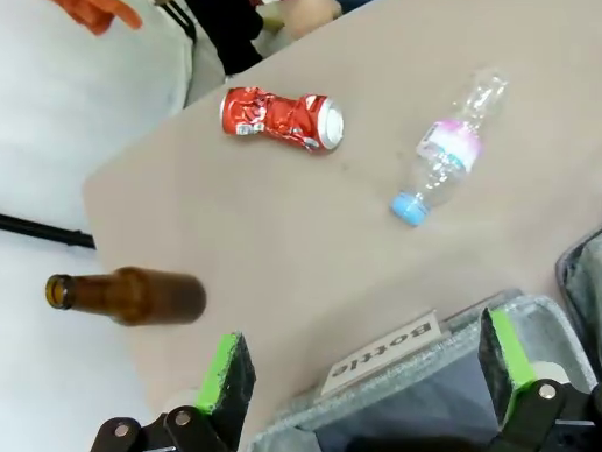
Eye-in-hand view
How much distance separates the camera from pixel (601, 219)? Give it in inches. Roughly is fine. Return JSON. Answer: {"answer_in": 14}
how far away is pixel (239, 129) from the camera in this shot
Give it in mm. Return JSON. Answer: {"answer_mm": 412}
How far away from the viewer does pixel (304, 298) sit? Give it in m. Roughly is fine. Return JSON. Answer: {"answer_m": 0.41}
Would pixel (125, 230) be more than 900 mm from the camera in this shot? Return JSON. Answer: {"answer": false}
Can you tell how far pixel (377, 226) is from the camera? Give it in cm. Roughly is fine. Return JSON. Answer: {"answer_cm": 42}
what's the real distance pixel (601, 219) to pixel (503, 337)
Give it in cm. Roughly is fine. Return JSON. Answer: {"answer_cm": 33}
